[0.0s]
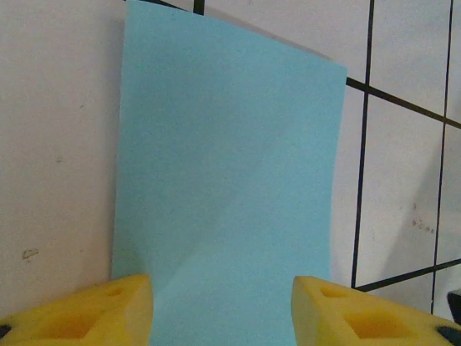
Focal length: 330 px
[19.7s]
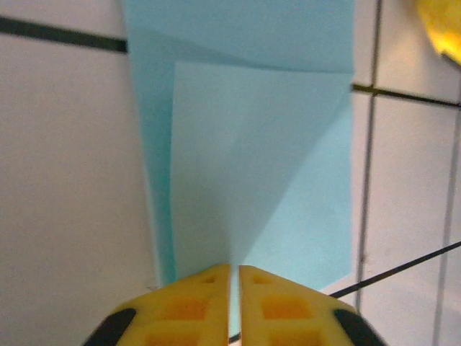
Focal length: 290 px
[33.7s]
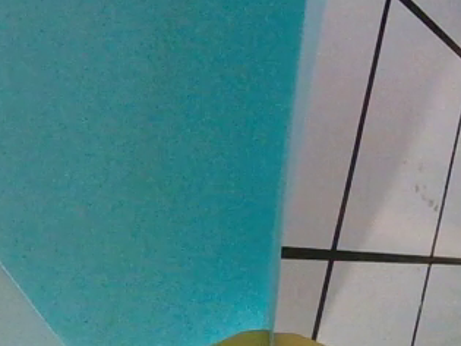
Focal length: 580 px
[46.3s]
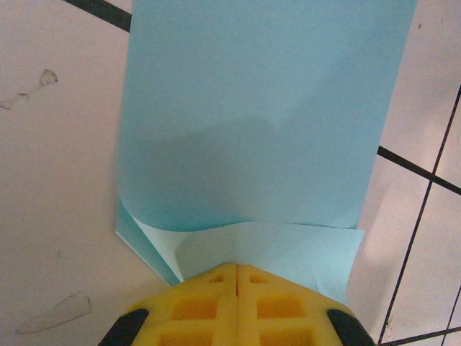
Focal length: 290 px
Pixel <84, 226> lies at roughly 68 mm from the camera.
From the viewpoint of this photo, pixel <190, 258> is 84 mm away.
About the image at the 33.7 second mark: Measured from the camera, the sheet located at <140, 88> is 127 mm away.
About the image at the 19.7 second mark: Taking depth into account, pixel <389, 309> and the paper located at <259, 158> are 136 mm apart.
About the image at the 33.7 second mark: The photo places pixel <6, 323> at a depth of 115 mm.
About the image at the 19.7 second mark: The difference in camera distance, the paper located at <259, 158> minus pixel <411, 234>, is -68 mm.
